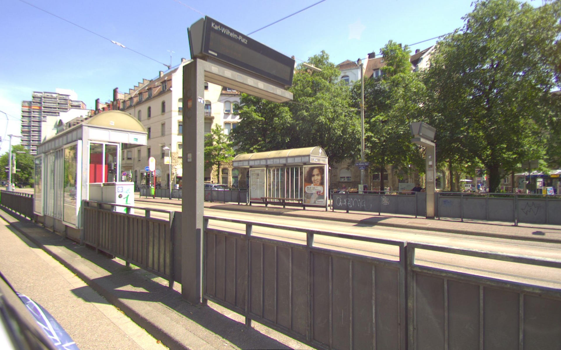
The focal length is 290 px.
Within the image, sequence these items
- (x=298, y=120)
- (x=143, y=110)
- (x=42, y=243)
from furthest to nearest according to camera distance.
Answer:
(x=143, y=110), (x=298, y=120), (x=42, y=243)

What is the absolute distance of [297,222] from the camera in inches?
438

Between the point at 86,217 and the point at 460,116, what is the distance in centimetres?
1841

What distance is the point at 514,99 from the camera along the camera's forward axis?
16863 millimetres

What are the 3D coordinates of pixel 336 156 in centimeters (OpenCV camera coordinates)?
(574, -163, 2788)

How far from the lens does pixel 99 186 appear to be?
18.6 ft

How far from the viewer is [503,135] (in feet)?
59.0

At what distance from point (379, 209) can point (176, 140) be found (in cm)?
3821

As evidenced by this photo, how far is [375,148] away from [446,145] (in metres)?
7.65

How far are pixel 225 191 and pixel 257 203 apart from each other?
9.75 ft

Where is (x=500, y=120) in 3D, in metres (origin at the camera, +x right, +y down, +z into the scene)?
(13.79, -3.20, 17.93)

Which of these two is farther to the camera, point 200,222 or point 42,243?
point 200,222

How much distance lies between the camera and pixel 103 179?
6.58 meters

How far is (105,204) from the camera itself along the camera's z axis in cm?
513

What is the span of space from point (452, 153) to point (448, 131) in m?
3.36

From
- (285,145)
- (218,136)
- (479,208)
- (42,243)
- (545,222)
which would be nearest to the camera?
(42,243)

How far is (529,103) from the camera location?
1618cm

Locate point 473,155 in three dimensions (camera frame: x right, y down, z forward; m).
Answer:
(12.94, -1.20, 19.11)

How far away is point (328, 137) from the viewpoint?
76.0ft

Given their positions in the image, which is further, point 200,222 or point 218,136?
point 218,136

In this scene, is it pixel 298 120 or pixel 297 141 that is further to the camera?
pixel 298 120

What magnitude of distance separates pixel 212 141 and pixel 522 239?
1494 inches

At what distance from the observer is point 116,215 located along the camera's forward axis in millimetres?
4913
